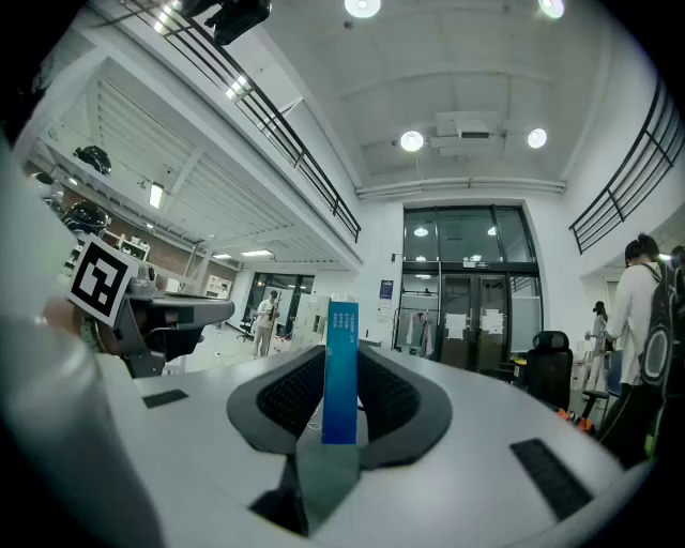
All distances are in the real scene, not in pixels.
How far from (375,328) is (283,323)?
299.0 cm

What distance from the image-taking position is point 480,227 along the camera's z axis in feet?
10.877

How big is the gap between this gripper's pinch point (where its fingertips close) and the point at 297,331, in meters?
4.063

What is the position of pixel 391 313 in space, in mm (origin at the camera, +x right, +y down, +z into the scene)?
(1081, 930, 3377)

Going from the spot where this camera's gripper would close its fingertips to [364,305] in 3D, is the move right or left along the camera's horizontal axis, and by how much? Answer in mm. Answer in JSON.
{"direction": "right", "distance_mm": 539}

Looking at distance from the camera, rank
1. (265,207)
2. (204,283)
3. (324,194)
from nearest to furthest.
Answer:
(265,207)
(324,194)
(204,283)

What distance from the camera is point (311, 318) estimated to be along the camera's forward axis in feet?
12.069

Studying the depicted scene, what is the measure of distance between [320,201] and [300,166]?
71.4 cm

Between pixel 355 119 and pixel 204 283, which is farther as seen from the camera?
pixel 204 283

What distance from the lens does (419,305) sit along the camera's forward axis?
134.84 inches

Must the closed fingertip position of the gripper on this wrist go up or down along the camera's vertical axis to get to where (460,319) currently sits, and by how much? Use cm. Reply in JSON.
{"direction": "down", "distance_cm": 99.9}

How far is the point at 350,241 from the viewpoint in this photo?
3.273 m

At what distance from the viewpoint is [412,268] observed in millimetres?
3688

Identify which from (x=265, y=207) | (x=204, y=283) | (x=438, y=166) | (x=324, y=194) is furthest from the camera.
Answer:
(x=204, y=283)

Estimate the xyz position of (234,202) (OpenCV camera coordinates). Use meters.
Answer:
(-1.818, -1.155, 2.362)

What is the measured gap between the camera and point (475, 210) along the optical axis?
11.380 ft

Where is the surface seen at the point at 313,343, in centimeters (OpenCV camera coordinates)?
(-64.2, 164.4, 345.3)

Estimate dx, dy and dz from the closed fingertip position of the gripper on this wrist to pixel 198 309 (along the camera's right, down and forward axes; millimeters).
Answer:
(-161, -7, 45)

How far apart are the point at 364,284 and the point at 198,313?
12.422 ft

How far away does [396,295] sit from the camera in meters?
3.451

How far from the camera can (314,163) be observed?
8.268 ft

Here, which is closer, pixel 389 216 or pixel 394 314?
pixel 394 314

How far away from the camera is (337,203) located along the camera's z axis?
3287 millimetres

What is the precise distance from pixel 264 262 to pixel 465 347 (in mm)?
6468

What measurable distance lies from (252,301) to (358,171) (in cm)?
578.6

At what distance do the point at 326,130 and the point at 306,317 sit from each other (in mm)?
4302

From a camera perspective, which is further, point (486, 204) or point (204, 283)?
point (204, 283)
